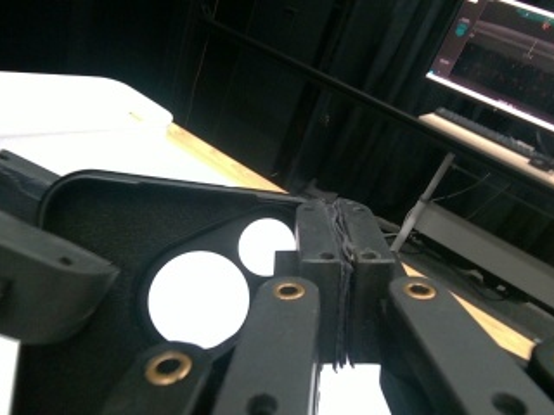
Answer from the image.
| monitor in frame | YES. |
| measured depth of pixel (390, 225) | 2.14 meters. |
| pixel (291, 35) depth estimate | 1.44 meters. |
